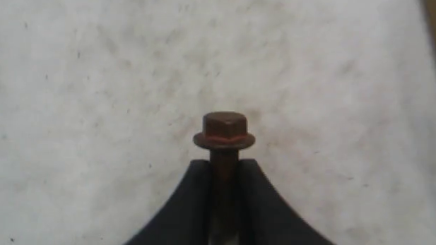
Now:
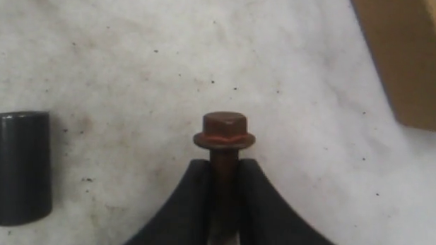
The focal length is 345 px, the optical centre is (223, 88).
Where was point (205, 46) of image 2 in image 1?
[355, 149]
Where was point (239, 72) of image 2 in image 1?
[378, 170]
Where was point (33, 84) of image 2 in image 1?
hidden
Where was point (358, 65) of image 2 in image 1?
out of view
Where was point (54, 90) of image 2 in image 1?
hidden
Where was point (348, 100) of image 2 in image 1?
out of view
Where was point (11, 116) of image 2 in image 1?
hidden
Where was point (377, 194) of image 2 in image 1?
out of view
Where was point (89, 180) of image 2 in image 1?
hidden
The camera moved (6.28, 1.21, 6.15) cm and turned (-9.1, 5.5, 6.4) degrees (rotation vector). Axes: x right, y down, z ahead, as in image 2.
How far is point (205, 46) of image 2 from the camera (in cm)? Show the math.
Match in image 1: (355, 149)
Lens distortion: small
Without the rotation = (355, 149) rotated by (9.1, -5.5, -6.4) degrees = (320, 80)
Parallax in x = 320 − 205 = 115 px
Pixels from centre = 320 − 223 = 97 px
Depth = (focal length × move right − pixels from centre × move ahead) / parallax = (345 × 6.28 − 97 × 6.15) / 115 = (2166.6 − 596.55) / 115 = 1570.05 / 115 = 13.7 cm
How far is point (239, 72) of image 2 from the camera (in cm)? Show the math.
Match in image 1: (378, 170)
Lens distortion: small
Without the rotation = (378, 170) rotated by (9.1, -5.5, -6.4) degrees = (342, 97)
Parallax in x = 342 − 239 = 103 px
Pixels from centre = 342 − 223 = 119 px
Depth = (focal length × move right − pixels from centre × move ahead) / parallax = (345 × 6.28 − 119 × 6.15) / 103 = (2166.6 − 731.85) / 103 = 1434.75 / 103 = 13.9 cm
